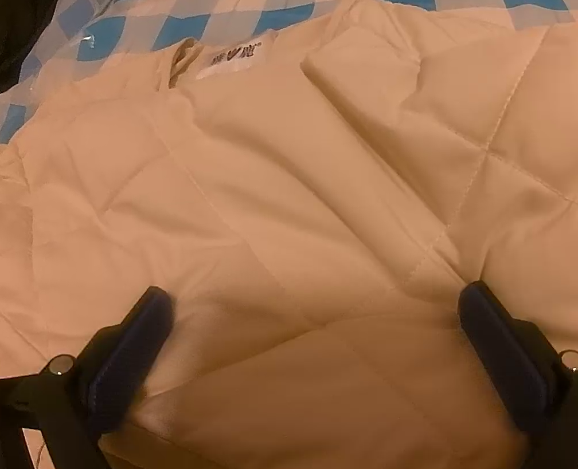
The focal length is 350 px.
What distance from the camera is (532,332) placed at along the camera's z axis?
78 millimetres

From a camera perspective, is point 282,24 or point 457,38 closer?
point 457,38

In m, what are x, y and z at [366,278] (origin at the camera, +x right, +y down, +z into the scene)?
(0.026, 0.015, 0.118)

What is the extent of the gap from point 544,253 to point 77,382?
0.137 metres

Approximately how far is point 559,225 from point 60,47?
57.0 centimetres

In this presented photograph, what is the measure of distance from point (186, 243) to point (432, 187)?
0.098m

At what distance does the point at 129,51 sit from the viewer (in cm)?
31.3

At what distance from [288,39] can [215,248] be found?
16.4 cm

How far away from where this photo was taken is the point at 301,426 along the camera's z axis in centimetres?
9.2

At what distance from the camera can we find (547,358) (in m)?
0.069

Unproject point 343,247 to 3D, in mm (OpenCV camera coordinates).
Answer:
(19, 5, 124)

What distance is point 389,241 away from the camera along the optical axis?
0.119m

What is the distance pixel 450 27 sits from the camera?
0.168 meters

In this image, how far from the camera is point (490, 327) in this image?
8.6cm

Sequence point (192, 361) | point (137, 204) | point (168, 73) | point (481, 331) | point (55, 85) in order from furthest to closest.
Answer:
point (55, 85), point (168, 73), point (137, 204), point (192, 361), point (481, 331)

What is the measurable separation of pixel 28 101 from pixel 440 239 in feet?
1.512

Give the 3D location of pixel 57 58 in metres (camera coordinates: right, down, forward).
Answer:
(-0.299, -0.208, 0.332)

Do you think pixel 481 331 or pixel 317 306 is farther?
pixel 317 306

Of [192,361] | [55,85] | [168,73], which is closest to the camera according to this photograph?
[192,361]

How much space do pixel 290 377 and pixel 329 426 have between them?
0.020 metres

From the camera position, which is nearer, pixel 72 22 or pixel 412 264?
pixel 412 264

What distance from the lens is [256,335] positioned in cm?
11.6

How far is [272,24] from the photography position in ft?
0.924
